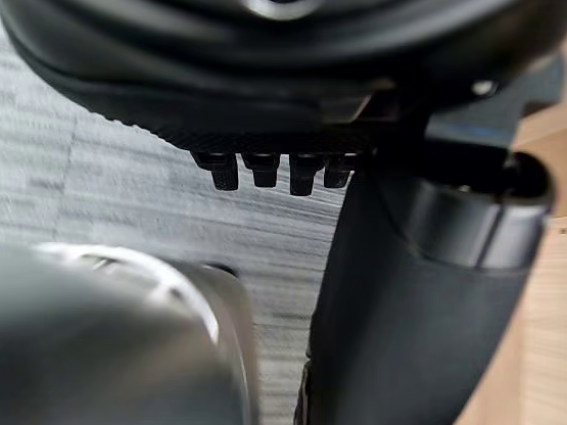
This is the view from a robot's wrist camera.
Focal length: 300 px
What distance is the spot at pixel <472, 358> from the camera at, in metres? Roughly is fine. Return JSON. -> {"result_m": 0.05}
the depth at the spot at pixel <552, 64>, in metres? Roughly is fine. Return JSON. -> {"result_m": 0.05}
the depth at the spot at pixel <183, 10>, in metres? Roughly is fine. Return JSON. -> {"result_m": 0.04}
